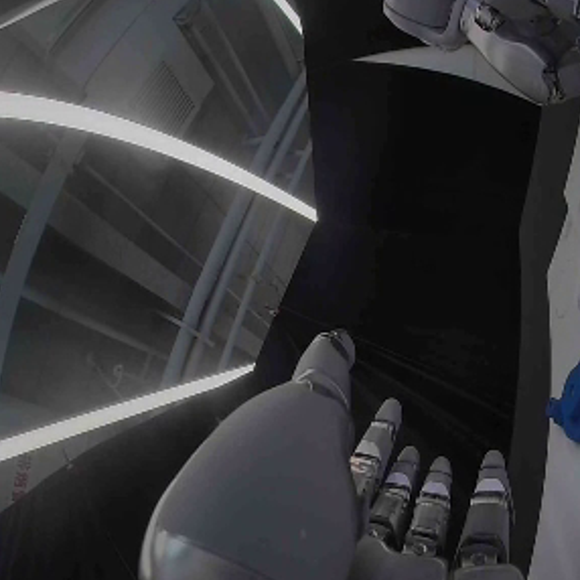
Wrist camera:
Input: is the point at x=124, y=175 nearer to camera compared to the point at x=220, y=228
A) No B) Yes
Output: B)
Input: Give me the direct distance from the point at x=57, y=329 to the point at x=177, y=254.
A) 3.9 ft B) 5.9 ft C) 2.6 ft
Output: A)
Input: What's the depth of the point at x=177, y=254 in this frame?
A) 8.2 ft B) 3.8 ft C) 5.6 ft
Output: A)
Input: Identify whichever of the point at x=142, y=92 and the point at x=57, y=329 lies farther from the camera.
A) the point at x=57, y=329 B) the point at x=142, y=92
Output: B)
